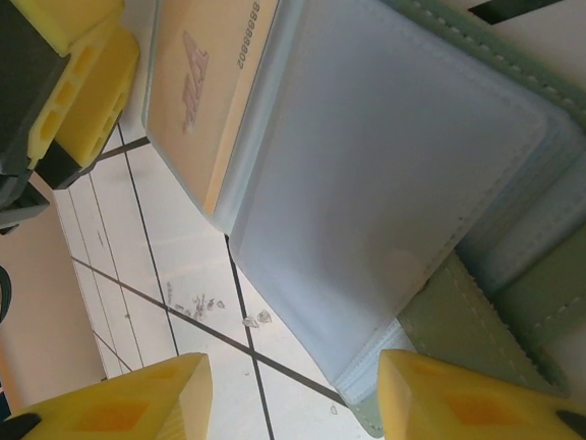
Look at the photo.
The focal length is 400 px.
Operator: how far behind the spot at [434, 394], depth-wise, is the spot at [94, 241]?
Robot: 11.6 in
Operator: I'd like to know the distance between the spot at [120, 9] and the spot at [433, 94].
Robot: 4.5 in
Operator: How far into the scene is the spot at [218, 316], counting from the camera?
Robot: 7.6 in
Operator: what is distance of the spot at [540, 223] to the camera
Robot: 2.5 in
Operator: From this vantage point, how far off is the spot at [433, 94]?
Robot: 2.8 in
Operator: How far off is the spot at [418, 281] from whoever took this picture?
Robot: 3.1 in
Operator: What's the distance to the spot at [120, 9] from the camera position?
Robot: 5.3 in
